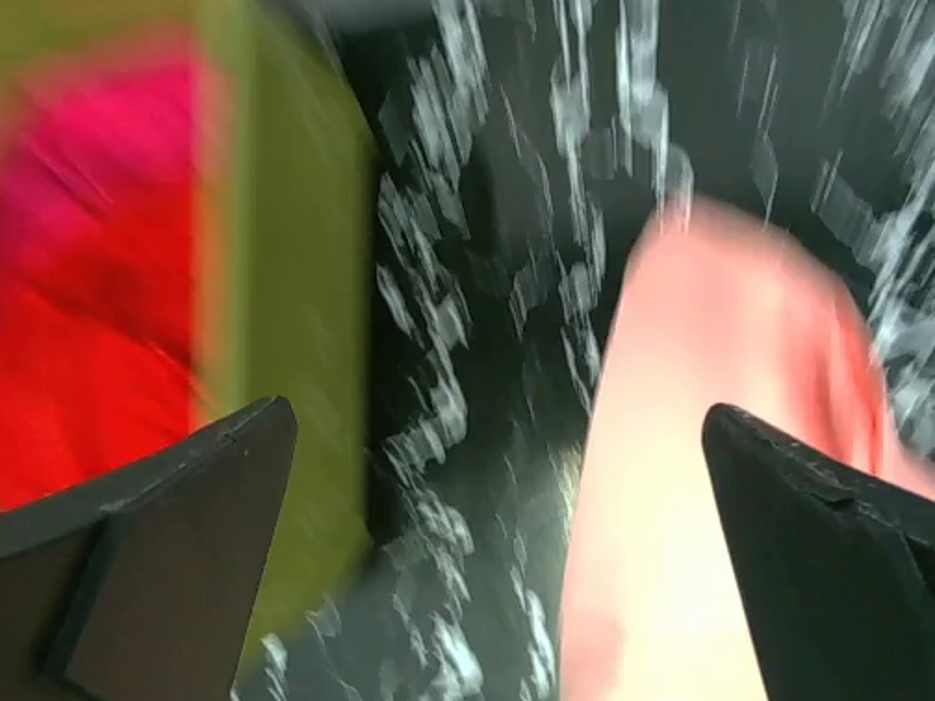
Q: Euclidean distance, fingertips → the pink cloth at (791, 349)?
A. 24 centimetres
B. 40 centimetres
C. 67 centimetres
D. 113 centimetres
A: A. 24 centimetres
